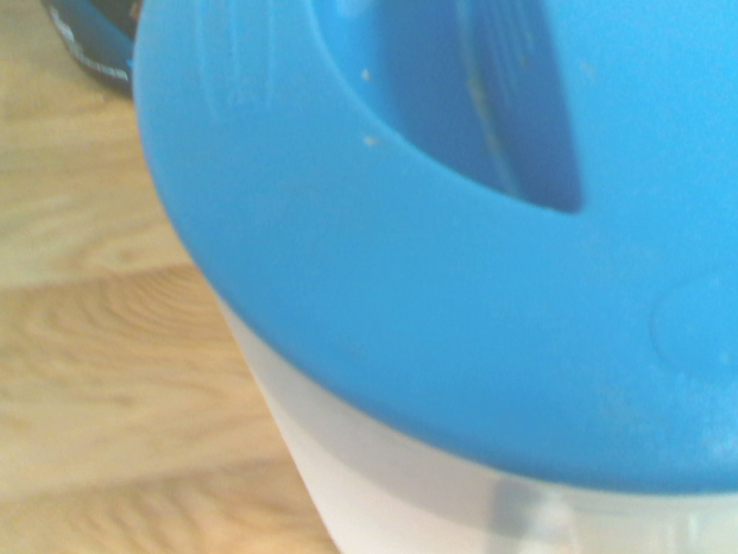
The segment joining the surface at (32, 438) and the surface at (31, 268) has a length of 84 mm.
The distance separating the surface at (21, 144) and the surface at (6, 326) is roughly 103 mm.
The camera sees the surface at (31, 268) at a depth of 354 mm.
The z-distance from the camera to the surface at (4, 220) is 366 mm.
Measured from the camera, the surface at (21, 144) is 384 mm away.
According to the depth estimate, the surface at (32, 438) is 320 mm from the camera.
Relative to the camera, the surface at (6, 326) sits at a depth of 342 mm.
